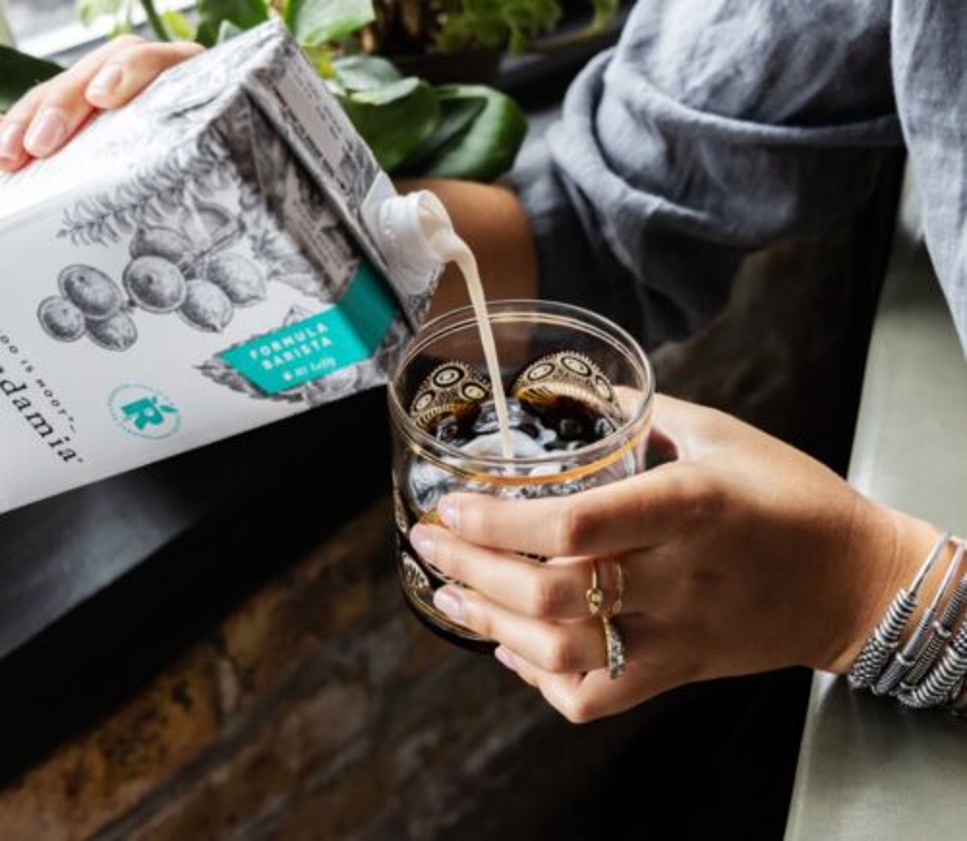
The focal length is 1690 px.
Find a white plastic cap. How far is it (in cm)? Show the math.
Pixel: (412, 236)
Edge pixels: (405, 196), (424, 290)
Size in the image = sqrt((424 - 405)**2 + (290 - 196)**2) = 96 px
True size ~ 2.8 cm
Depth = focal length * true size / size in the image = 1690 * 2.8 / 96 = 49.3 cm
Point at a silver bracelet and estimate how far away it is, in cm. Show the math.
Pixel: (892, 625)
Edge pixels: (855, 687), (946, 532)
Size in the image = sqrt((946 - 855)**2 + (687 - 532)**2) = 180 px
True size ~ 6.0 cm
Depth = focal length * true size / size in the image = 1690 * 6.0 / 180 = 56.3 cm
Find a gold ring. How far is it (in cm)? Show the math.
Pixel: (614, 650)
Edge pixels: (602, 613), (617, 677)
Size in the image = sqrt((617 - 602)**2 + (677 - 613)**2) = 66 px
True size ~ 2.1 cm
Depth = focal length * true size / size in the image = 1690 * 2.1 / 66 = 53.8 cm
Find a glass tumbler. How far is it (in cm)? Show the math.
Pixel: (544, 420)
Edge pixels: (397, 532), (614, 323)
Size in the image = sqrt((614 - 397)**2 + (532 - 323)**2) = 301 px
True size ~ 10.2 cm
Depth = focal length * true size / size in the image = 1690 * 10.2 / 301 = 57.3 cm
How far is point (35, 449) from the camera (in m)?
0.522
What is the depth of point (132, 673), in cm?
65.3
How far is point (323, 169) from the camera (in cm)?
46.9
